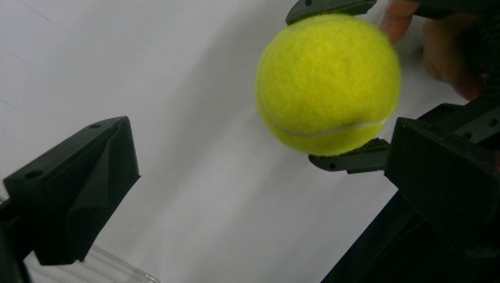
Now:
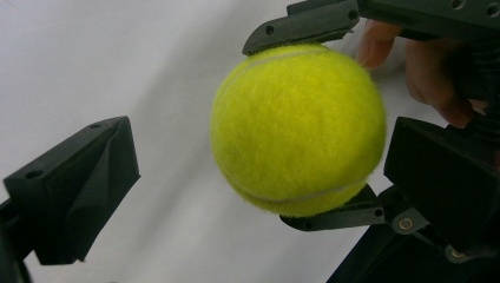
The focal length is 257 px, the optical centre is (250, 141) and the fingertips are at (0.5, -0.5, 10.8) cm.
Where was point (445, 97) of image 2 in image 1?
[457, 71]
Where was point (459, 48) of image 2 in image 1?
[472, 24]
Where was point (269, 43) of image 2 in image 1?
[307, 12]
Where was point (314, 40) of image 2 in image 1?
[344, 11]
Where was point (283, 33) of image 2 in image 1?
[319, 4]
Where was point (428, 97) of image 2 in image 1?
[443, 72]
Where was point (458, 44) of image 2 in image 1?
[472, 19]
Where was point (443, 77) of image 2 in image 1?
[456, 53]
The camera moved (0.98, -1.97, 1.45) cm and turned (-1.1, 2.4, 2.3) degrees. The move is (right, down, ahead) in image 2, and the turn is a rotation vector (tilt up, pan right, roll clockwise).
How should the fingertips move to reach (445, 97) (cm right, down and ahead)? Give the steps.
In image 1: (457, 71)
Lens distortion: small
With the camera's turn undone = (457, 71) rotated by (1.1, -2.4, -2.3) degrees = (438, 60)
Disparity in y = 60 − 97 = -37 px
Pixels from centre = 60 − 141 = -81 px
Depth = (focal length × move down − pixels from centre × move ahead) / disparity = (257 × (-1.97) − (-81) × 1.45) / (-37) = (-506.29 − (-117.45)) / (-37) = -388.84 / (-37) = 10.5 cm
Right of the camera = (x − centre x) × depth / focal length = (445 − 250) × 10.5 / 257 = 8.0 cm
Down from the camera = (y − centre y) × depth / focal length = (97 − 141) × 10.5 / 257 = -1.8 cm
Offset = (right, down, depth) − fingertips = (8.0, -1.8, 10.5) − (0.5, -0.5, 10.8) = (7.5, -1.3, -0.3) cm
Between the fingers? no
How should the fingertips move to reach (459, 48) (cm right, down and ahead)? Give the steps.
In image 1: (472, 24)
Lens distortion: small
With the camera's turn undone = (472, 24) rotated by (1.1, -2.4, -2.3) degrees = (451, 14)
Disparity in y = 14 − 48 = -34 px
Pixels from centre = 14 − 141 = -127 px
Depth = (focal length × move down − pixels from centre × move ahead) / disparity = (257 × (-1.97) − (-127) × 1.45) / (-34) = (-506.29 − (-184.15)) / (-34) = -322.14 / (-34) = 9.5 cm
Right of the camera = (x − centre x) × depth / focal length = (459 − 250) × 9.5 / 257 = 7.7 cm
Down from the camera = (y − centre y) × depth / focal length = (48 − 141) × 9.5 / 257 = -3.4 cm
Offset = (right, down, depth) − fingertips = (7.7, -3.4, 9.5) − (0.5, -0.5, 10.8) = (7.2, -2.9, -1.3) cm
Between the fingers? no
